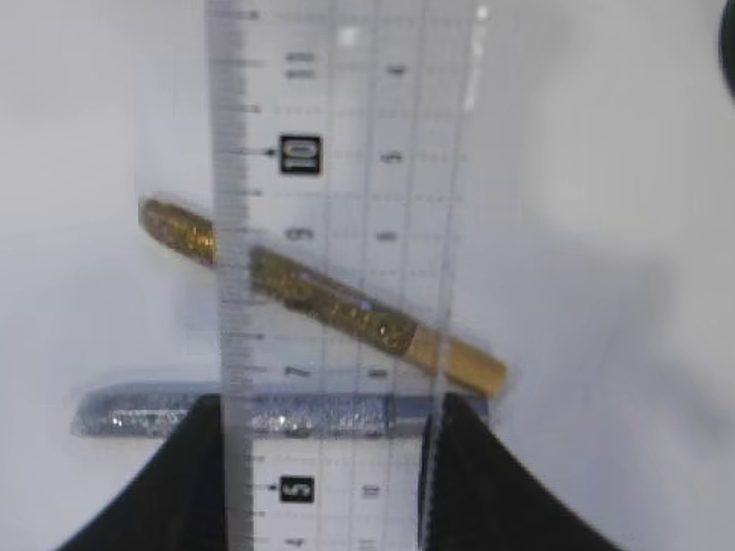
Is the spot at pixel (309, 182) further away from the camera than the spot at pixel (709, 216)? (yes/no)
No
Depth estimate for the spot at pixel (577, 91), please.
0.268 metres
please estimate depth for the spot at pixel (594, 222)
0.262 metres
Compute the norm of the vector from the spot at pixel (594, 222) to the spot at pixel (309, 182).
0.186 metres
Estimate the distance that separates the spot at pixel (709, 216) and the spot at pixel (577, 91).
0.062 metres
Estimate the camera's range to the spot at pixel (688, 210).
0.265 metres
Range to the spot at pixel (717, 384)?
0.257 metres
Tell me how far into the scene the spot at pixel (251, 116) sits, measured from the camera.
0.092 metres
